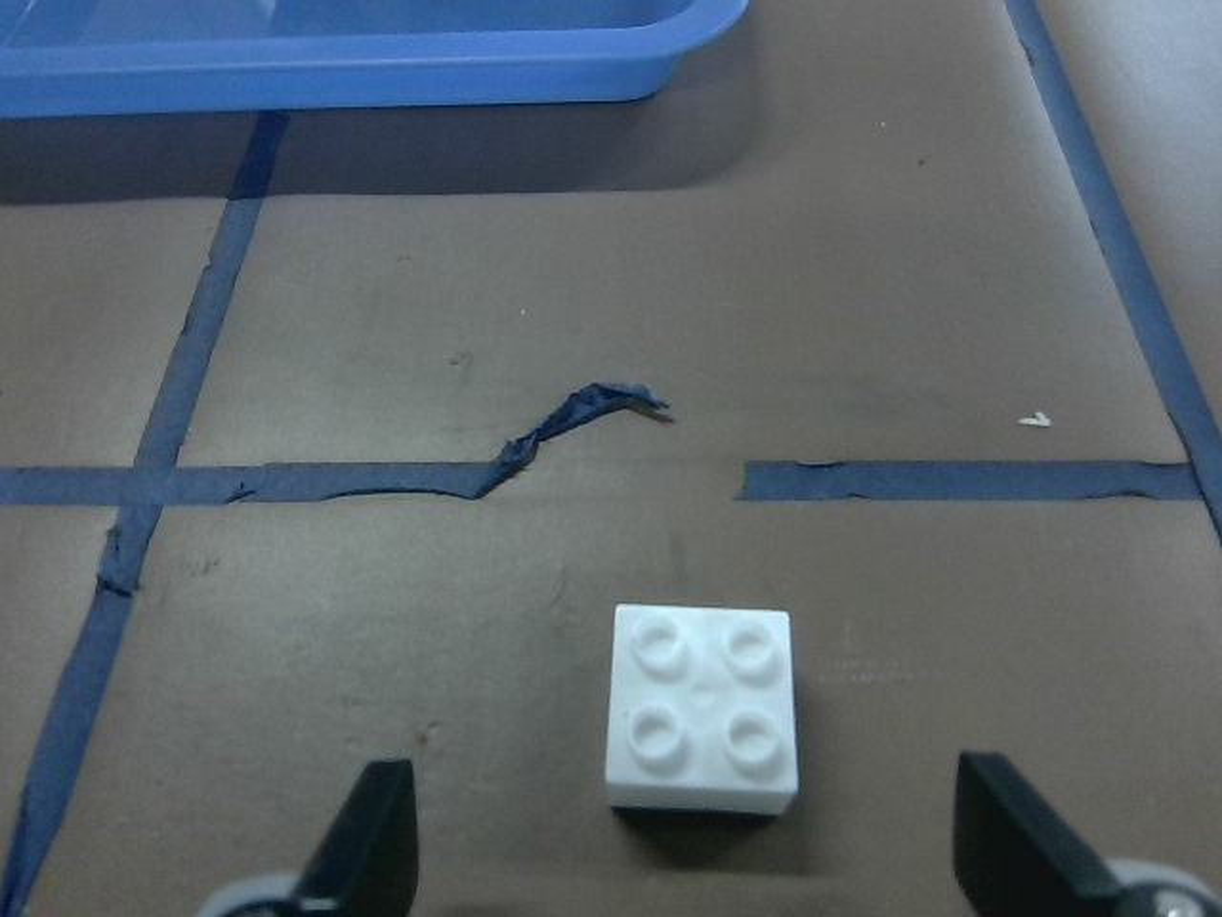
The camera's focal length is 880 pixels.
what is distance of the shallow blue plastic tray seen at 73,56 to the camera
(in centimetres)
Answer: Estimated at 23.7 centimetres.
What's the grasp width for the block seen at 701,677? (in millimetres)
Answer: 31 millimetres, roughly.
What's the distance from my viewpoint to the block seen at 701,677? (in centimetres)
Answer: The block seen at 701,677 sits about 15.5 centimetres away.
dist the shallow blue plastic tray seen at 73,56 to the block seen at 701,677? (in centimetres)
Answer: 23.4 centimetres or so.
